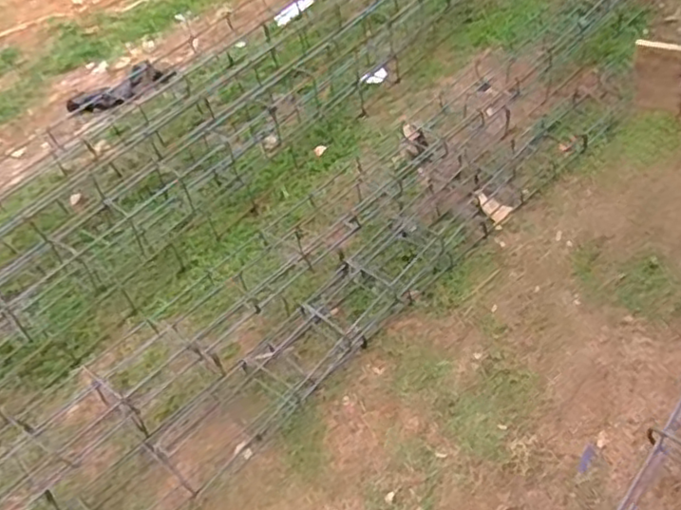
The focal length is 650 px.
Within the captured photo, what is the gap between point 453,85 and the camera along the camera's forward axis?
8.115ft

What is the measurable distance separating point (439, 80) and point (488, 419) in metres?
1.528

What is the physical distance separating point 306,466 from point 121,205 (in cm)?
117.8

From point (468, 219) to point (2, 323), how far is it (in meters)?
1.434

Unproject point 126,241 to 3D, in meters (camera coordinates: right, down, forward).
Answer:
(-0.671, -0.037, 2.247)

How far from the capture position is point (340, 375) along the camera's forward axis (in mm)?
1793

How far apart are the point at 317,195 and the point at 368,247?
338mm

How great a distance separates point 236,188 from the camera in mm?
2375

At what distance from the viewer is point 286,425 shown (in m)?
1.688

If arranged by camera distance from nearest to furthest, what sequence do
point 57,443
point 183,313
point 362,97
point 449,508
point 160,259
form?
point 449,508, point 57,443, point 183,313, point 160,259, point 362,97

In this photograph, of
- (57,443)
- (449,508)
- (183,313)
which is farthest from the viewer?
(183,313)

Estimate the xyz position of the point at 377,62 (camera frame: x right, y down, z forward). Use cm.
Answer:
(16.7, -79.2, 274.9)

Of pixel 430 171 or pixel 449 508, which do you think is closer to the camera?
pixel 449 508

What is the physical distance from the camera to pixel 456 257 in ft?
6.472

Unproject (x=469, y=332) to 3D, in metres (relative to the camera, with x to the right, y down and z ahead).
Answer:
(0.377, 0.225, 1.836)

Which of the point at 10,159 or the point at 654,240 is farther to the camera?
the point at 10,159

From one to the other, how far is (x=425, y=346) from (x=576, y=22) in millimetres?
1602

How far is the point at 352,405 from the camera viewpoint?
172.2 centimetres

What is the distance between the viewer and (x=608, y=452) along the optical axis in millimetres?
1483

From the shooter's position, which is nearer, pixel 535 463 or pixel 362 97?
pixel 535 463

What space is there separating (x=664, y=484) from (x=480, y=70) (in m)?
1.713

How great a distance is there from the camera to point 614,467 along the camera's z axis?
1.449 m

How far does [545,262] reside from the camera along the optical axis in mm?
1951
